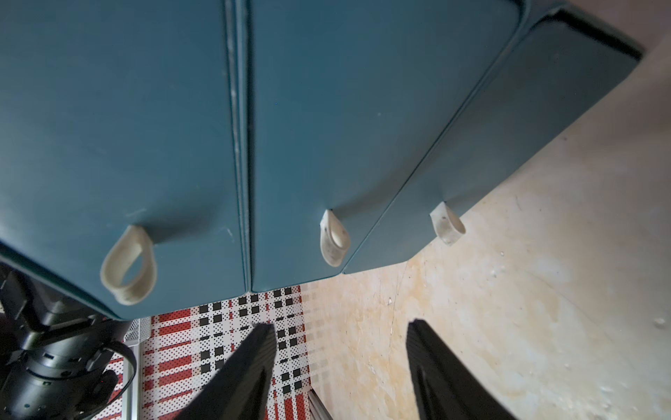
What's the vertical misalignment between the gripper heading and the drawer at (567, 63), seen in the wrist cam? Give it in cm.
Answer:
up 9.3 centimetres
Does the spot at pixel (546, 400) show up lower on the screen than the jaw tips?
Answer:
yes
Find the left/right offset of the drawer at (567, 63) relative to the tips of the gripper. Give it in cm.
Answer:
right 7.2 centimetres
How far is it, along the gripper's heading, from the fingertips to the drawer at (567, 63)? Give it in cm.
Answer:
roughly 2.3 centimetres
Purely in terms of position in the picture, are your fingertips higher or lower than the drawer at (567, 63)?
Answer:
lower
